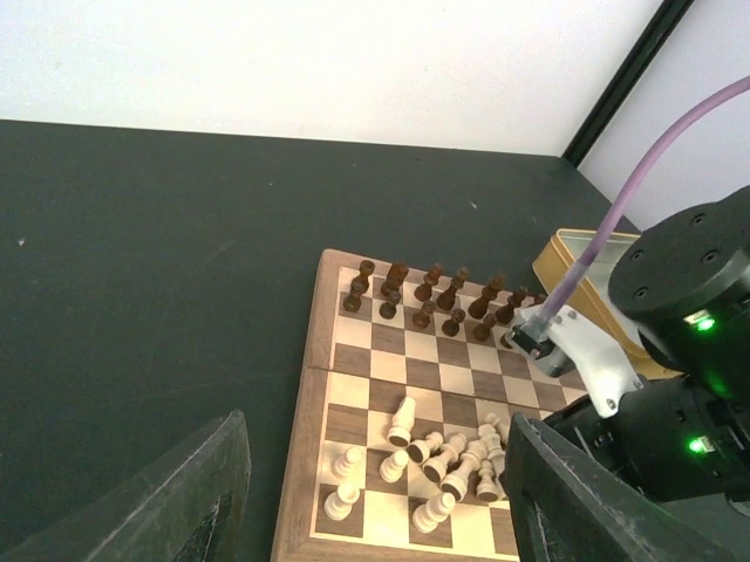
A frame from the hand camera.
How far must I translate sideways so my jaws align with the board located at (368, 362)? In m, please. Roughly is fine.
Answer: left: 0.01
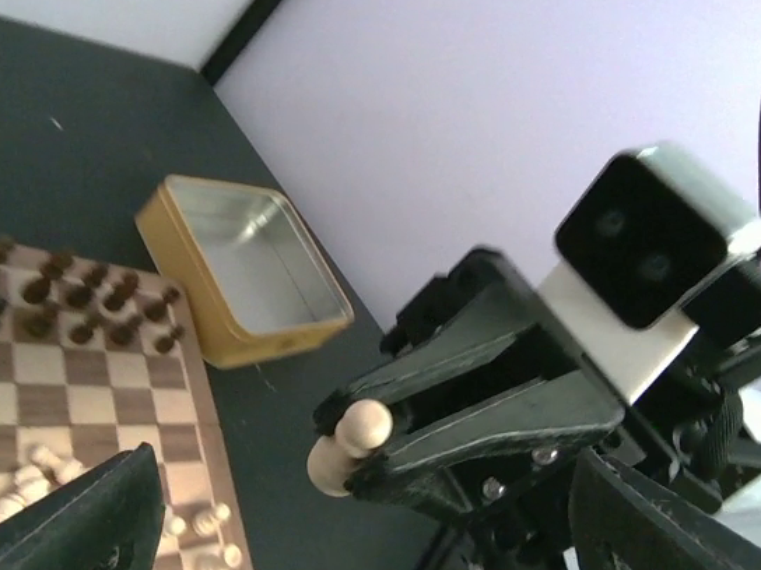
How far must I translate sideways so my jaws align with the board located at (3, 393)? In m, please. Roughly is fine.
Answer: left: 0.22
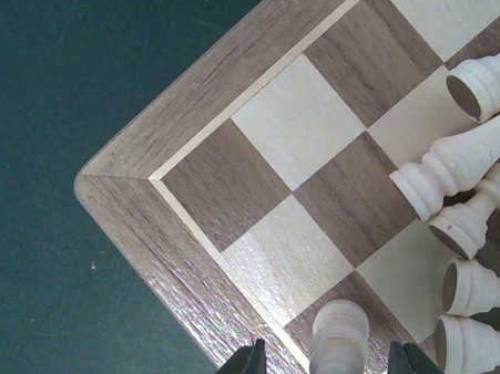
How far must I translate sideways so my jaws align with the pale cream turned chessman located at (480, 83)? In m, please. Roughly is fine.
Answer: right: 0.04
